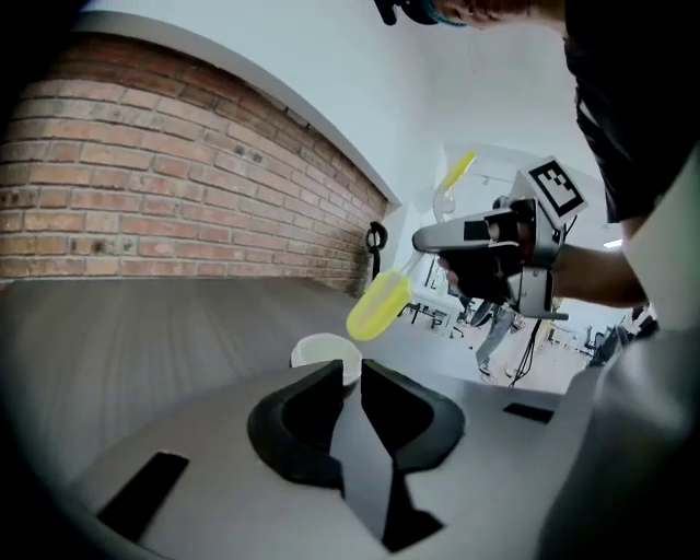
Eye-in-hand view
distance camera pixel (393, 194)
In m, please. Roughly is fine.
1.09

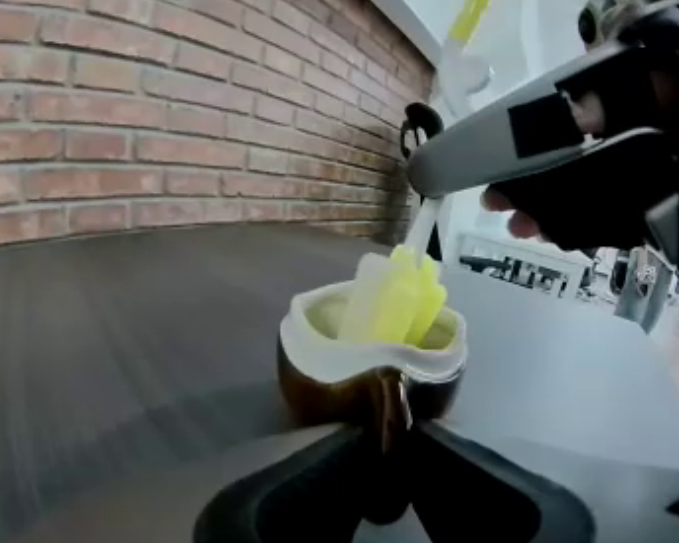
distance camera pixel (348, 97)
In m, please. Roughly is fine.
0.82

